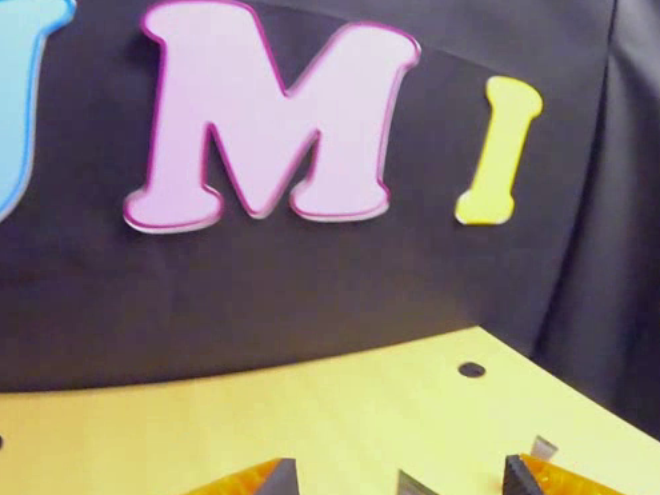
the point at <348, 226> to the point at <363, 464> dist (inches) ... 15.6
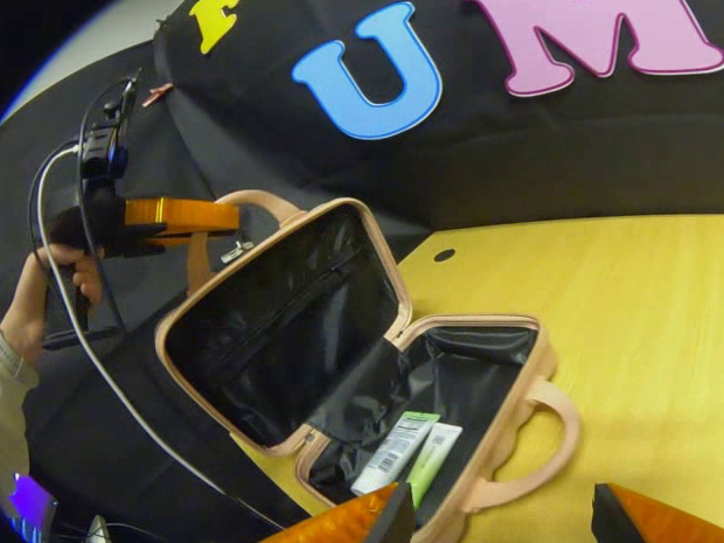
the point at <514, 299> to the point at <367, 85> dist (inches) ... 22.5
